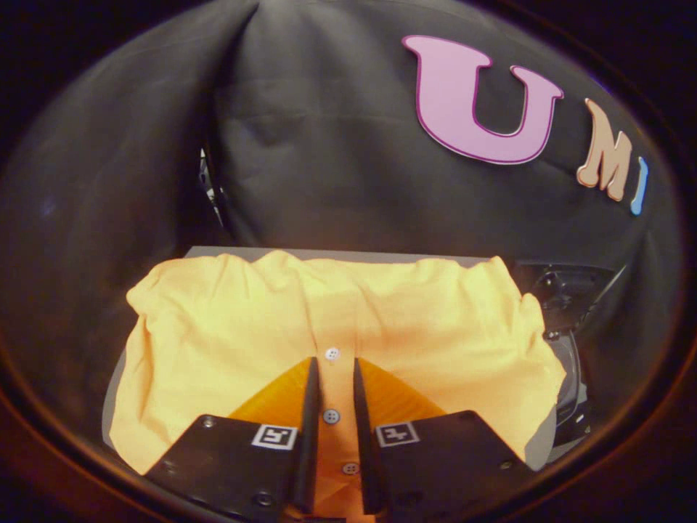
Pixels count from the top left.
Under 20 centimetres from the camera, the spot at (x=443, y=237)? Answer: no
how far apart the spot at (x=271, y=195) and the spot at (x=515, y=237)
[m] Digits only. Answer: 0.603
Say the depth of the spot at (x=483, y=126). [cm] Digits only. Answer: 32.7
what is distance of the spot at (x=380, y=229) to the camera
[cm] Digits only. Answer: 53.4
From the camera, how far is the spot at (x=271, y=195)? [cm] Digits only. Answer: 47.2
